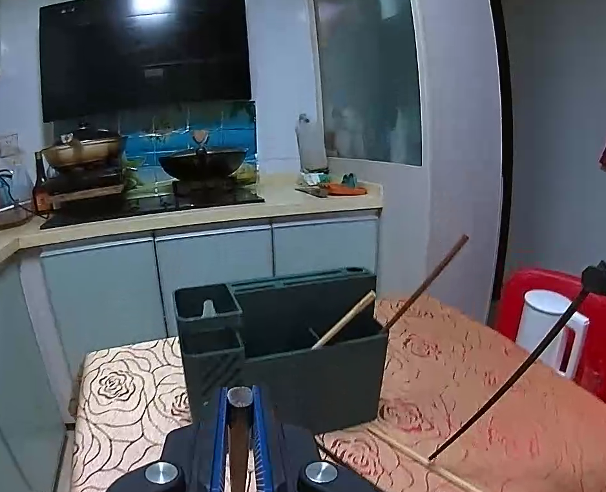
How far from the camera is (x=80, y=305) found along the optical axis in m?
1.101

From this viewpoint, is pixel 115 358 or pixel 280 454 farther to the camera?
pixel 115 358

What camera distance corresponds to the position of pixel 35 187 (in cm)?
136.6

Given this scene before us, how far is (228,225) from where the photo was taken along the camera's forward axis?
3.999 feet

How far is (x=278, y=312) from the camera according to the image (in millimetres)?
397

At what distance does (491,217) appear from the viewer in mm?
1205

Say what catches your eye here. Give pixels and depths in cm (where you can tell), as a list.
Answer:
- white kettle (538, 321): 80.5 cm
- rose-patterned table (558, 452): 34.7 cm
- black utensil holder (300, 369): 37.2 cm
- dark chopstick (238, 485)

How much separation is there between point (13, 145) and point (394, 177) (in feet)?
5.022

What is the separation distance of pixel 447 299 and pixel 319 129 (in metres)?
0.933

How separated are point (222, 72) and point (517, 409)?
5.000 ft

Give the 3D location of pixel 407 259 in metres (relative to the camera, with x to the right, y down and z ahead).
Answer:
(0.337, 0.038, 1.257)

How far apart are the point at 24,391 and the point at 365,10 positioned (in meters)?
1.681

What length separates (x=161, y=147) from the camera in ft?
5.250

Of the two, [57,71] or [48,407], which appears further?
[57,71]

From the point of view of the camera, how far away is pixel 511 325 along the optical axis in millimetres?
1034

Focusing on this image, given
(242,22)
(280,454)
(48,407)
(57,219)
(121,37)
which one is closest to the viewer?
(280,454)

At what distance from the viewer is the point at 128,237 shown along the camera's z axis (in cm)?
111.7

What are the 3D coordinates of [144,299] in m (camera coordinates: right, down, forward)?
(-0.495, 0.162, 1.170)
